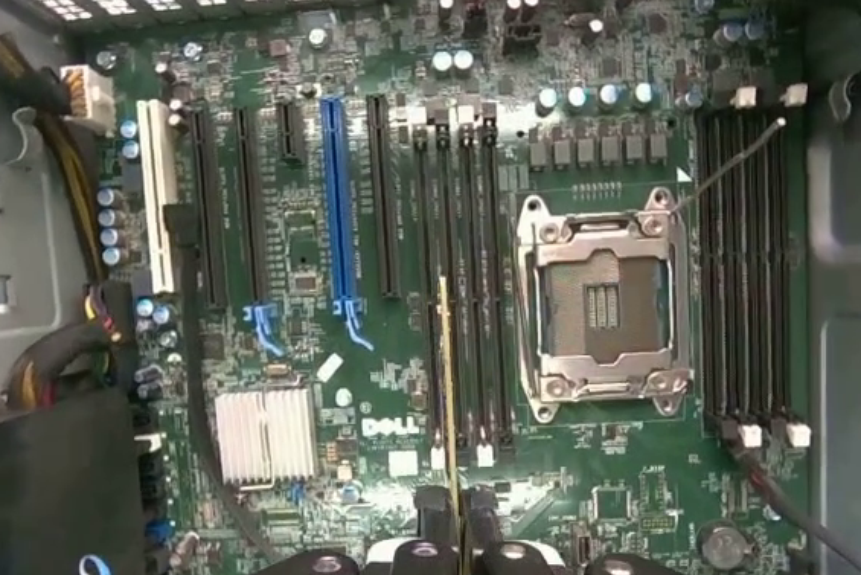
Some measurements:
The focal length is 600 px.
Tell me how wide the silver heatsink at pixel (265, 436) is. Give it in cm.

Around 4.6 centimetres

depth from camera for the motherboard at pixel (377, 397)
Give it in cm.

Around 28.5 centimetres

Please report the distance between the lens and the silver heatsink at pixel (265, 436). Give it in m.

Around 0.282 metres

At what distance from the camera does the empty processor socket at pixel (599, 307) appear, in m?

Around 0.272 metres

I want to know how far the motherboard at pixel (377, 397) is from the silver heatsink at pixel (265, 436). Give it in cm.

Around 5.5 centimetres

